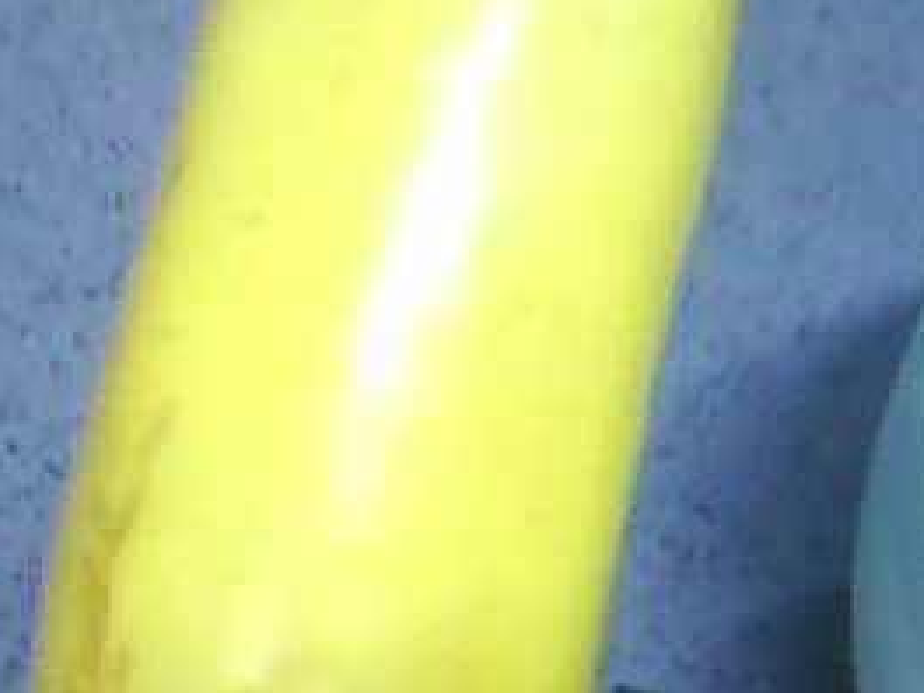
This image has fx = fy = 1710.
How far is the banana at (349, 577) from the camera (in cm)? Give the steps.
Actual size ~ 3.5 cm
Endpoints: (59, 540), (608, 610)
Size in pixels = sqrt((608 - 59)**2 + (610 - 540)**2) = 553 px
Depth = focal length * actual size / size in pixels = 1710 * 3.5 / 553 = 10.8 cm
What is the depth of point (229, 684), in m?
0.10
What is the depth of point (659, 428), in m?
0.34
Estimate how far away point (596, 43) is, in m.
0.11
